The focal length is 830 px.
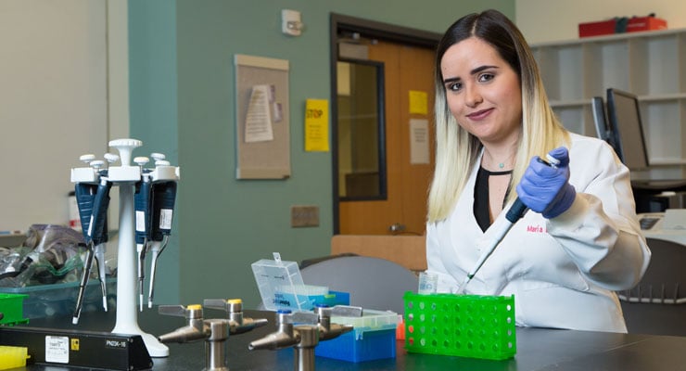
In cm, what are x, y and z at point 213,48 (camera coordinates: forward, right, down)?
(367, -57, -61)

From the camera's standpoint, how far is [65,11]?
340 centimetres

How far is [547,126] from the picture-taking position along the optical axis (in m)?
1.82

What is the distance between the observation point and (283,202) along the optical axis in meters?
3.96

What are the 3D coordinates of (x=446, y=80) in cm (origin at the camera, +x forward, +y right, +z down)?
(190, 24, -24)

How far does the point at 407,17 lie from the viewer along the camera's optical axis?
4711 millimetres

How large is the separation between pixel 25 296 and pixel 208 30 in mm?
2270

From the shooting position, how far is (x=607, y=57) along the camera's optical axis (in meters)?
5.60

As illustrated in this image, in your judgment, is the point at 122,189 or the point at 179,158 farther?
the point at 179,158

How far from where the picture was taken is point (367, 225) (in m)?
4.57

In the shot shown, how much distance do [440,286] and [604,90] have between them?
403 cm

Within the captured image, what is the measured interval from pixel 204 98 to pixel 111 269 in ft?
6.35

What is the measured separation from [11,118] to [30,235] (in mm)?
1479

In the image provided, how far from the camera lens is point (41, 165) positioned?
3293 mm

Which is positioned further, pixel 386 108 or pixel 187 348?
pixel 386 108

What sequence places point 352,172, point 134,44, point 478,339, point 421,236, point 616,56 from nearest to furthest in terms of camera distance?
point 478,339, point 421,236, point 134,44, point 352,172, point 616,56

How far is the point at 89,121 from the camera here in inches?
137

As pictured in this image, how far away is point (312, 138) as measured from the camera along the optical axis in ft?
13.5

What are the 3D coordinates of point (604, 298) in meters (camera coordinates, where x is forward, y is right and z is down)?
(1.78, 0.56, 0.24)

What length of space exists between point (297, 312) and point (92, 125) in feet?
8.59

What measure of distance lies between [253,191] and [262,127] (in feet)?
0.99

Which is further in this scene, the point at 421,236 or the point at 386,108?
the point at 386,108

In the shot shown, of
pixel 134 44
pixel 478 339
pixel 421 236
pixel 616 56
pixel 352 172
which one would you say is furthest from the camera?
pixel 616 56
